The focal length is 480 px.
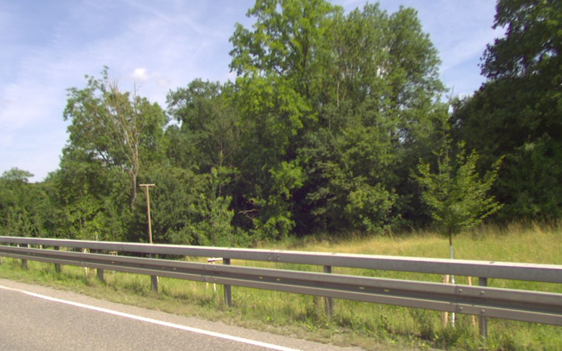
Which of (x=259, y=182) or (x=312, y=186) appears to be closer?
(x=312, y=186)

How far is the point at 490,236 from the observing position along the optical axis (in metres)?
25.8

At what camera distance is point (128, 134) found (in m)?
41.5

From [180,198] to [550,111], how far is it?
26137mm

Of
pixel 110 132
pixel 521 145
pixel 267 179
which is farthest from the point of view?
pixel 110 132

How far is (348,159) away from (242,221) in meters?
16.5

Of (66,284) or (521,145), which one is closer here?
(66,284)

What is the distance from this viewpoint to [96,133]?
148 ft

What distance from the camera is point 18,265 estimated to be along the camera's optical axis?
510 inches

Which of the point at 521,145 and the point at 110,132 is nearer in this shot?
the point at 521,145

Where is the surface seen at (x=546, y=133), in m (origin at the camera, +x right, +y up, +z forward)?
(15.73, 2.36, 30.48)

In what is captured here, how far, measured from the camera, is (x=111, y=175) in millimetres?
43963

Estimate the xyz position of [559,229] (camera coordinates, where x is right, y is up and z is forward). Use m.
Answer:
(13.54, -2.61, 24.75)

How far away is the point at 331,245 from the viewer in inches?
1318

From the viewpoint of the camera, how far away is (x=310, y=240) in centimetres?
3712

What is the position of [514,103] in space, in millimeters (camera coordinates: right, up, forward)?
(14605, 4353, 32210)

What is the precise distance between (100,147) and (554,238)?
36490 millimetres

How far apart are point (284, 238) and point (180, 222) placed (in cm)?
853

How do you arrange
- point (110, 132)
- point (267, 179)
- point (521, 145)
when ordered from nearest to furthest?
point (521, 145) → point (267, 179) → point (110, 132)

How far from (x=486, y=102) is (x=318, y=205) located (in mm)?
15413

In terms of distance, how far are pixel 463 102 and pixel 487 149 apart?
17.0 meters

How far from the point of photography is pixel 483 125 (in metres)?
31.8

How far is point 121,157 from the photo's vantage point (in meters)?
45.1
